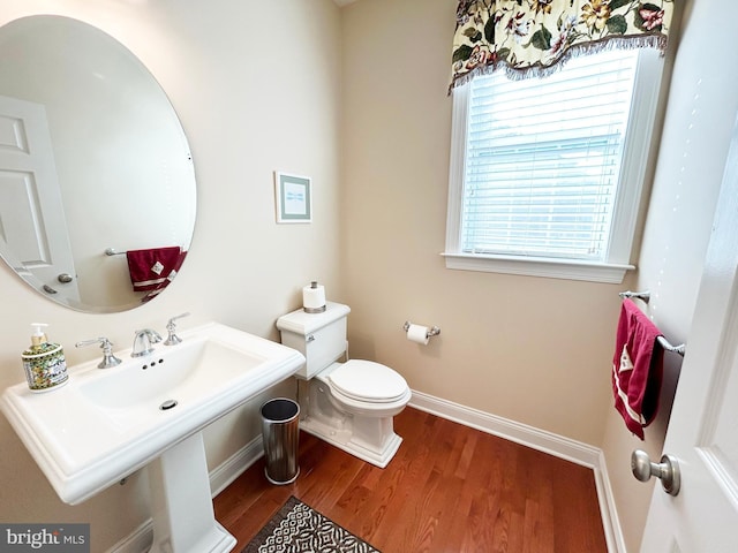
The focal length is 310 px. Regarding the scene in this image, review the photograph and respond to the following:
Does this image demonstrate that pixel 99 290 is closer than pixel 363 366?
Yes

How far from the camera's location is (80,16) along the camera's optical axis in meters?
0.96

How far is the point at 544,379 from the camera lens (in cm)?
173

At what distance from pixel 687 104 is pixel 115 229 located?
2053mm

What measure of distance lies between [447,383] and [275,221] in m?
1.49

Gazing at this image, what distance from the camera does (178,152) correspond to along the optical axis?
123 centimetres

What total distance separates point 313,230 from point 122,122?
104 cm

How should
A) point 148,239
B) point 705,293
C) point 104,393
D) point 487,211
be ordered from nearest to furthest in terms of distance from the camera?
point 705,293, point 104,393, point 148,239, point 487,211

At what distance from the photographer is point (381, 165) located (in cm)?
199

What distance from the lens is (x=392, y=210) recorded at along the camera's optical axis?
6.60 feet

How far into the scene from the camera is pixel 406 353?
2.16m

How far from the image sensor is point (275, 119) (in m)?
1.62

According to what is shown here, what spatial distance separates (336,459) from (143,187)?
1613mm

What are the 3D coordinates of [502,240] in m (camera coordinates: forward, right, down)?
(1.75, 0.76, -0.21)

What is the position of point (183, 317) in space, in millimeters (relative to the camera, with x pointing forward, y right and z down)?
(1286, -776, 172)

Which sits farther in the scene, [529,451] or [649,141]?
[529,451]

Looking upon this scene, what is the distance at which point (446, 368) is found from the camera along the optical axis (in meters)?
2.02

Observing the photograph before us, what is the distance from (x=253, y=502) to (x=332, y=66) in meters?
2.48

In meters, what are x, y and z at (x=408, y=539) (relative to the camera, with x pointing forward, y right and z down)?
(1.30, 0.17, 1.12)

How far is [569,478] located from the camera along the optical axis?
5.27ft

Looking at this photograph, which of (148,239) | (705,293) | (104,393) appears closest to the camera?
(705,293)

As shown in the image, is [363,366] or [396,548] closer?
[396,548]

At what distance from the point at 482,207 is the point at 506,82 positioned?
65 cm
